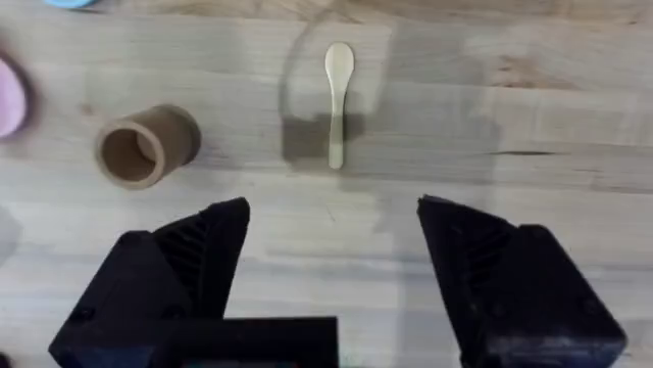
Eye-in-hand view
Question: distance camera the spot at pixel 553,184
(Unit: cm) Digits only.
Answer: 35.1

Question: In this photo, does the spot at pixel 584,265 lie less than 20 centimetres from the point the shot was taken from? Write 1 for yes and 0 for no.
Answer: 0

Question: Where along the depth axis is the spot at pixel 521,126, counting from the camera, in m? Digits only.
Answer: 0.335

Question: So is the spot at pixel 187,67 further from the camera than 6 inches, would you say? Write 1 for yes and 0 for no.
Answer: 1

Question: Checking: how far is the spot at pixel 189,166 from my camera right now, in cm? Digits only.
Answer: 35.9

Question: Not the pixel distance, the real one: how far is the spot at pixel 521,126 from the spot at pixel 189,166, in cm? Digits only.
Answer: 31.0

